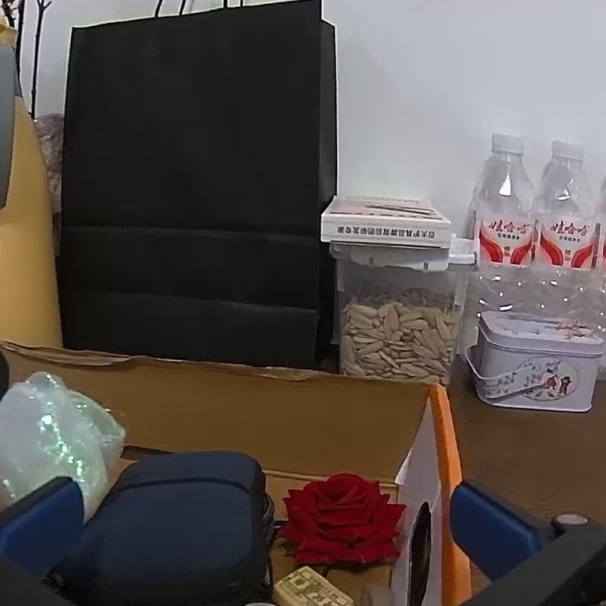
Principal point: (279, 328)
(1) Identify the red rose and give its position relative to the camera as x, y, z in inches, using the axes x right, y up, z forward.
Solution: [1.3, -3.1, 9.8]
